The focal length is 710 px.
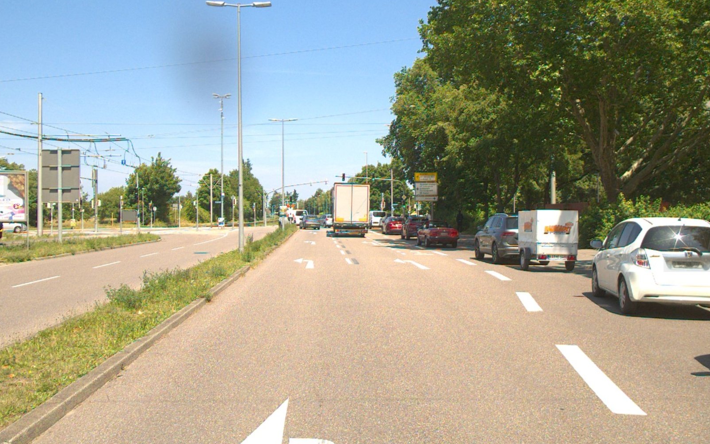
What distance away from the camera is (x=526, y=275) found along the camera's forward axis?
1876 centimetres

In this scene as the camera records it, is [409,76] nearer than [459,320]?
No

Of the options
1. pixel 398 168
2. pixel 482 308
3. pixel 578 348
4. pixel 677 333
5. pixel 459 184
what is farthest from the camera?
pixel 398 168

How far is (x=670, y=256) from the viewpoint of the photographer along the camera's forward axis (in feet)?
36.0

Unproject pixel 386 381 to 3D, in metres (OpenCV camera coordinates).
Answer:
(0.29, 1.41, 6.67)

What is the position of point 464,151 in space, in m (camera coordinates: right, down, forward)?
(8.31, -5.13, 54.26)

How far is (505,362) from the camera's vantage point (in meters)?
7.59

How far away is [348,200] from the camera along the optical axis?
51125mm

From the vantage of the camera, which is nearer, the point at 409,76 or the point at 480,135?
the point at 480,135

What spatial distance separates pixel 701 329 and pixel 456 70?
78.8 feet

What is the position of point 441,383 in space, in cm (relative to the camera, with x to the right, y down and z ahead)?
(80, 142, 664)

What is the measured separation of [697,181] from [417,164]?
32307 mm

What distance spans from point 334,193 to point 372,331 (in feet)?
137

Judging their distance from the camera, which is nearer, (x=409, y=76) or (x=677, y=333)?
(x=677, y=333)

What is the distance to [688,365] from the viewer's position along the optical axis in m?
7.59

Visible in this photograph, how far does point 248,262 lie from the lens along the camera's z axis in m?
21.3

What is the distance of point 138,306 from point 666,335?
25.2 feet

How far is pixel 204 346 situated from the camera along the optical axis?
27.6ft

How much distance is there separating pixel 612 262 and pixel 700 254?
1995 mm

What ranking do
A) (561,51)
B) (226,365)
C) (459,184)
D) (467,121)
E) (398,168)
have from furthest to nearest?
(398,168) → (459,184) → (467,121) → (561,51) → (226,365)

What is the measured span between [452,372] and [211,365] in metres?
2.41

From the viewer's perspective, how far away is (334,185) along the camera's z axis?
167ft

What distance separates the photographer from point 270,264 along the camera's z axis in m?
22.4
